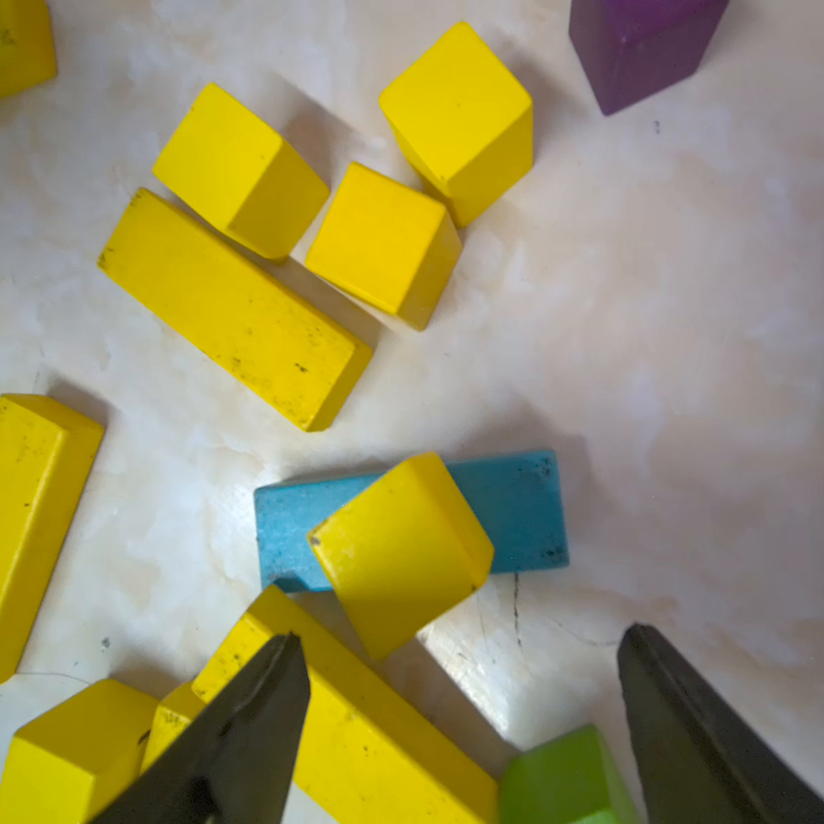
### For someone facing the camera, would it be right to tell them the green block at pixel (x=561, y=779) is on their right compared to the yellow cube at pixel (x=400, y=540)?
No.

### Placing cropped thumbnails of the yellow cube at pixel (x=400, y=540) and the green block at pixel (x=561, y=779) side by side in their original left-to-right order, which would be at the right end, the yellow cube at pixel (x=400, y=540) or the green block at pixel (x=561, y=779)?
The green block.

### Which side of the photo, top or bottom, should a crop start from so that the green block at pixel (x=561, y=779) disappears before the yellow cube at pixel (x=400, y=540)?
Bottom.

